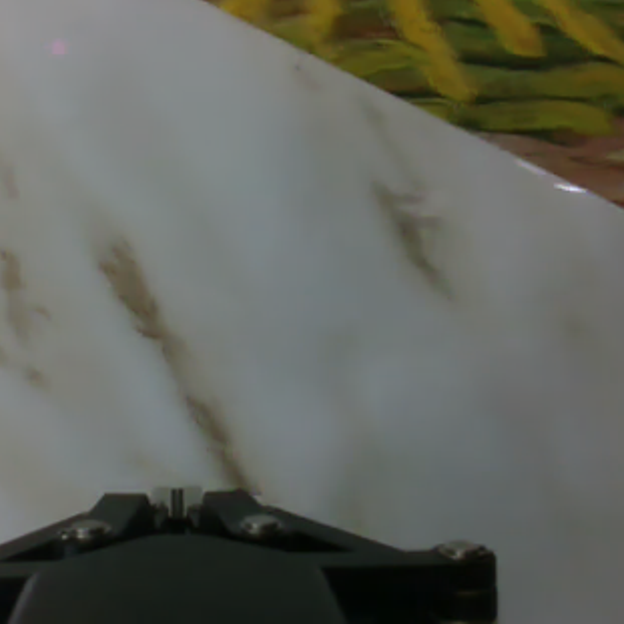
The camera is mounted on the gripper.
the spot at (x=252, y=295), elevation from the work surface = 0.000 meters
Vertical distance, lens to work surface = 0.307 meters
